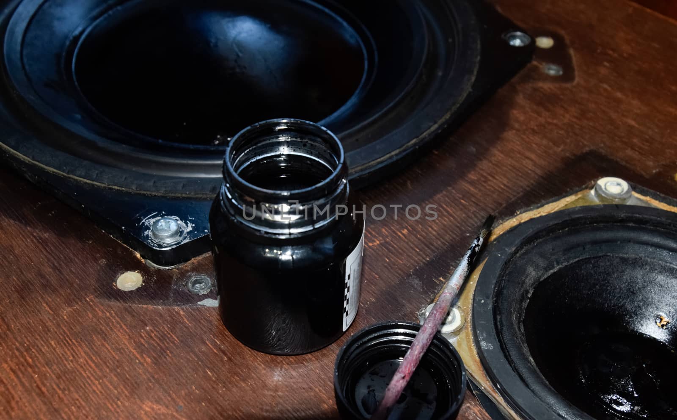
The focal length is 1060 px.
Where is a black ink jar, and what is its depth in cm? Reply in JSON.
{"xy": [286, 237], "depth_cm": 33.5}
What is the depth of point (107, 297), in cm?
38.8
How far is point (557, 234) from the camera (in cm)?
41.1
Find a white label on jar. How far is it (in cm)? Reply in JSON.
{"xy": [353, 283], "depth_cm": 36.3}
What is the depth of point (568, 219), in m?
0.412
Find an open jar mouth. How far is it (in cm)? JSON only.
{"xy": [285, 177], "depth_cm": 36.6}
